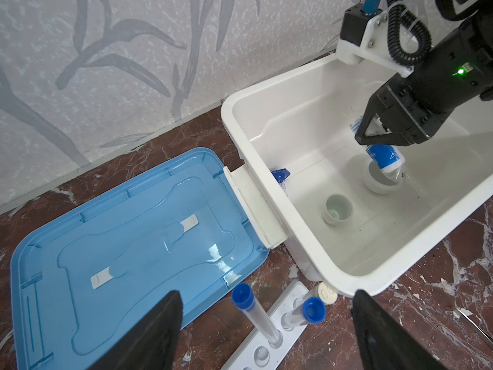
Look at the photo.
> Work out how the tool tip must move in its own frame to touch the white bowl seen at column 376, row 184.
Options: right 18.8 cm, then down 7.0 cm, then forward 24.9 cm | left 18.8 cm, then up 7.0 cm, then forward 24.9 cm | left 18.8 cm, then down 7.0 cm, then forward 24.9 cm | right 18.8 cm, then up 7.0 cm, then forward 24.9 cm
right 18.8 cm, then down 7.0 cm, then forward 24.9 cm
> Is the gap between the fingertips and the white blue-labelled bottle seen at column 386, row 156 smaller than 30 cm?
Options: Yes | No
Yes
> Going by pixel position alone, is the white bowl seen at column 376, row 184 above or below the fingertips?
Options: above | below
above
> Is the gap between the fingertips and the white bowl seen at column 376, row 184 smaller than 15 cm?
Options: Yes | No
No
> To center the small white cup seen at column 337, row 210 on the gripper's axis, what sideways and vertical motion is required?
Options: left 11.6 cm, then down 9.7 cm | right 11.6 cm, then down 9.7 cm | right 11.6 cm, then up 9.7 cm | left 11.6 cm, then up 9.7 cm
right 11.6 cm, then down 9.7 cm
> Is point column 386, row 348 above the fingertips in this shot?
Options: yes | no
no
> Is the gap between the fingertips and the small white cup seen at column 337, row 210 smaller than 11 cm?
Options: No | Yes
No
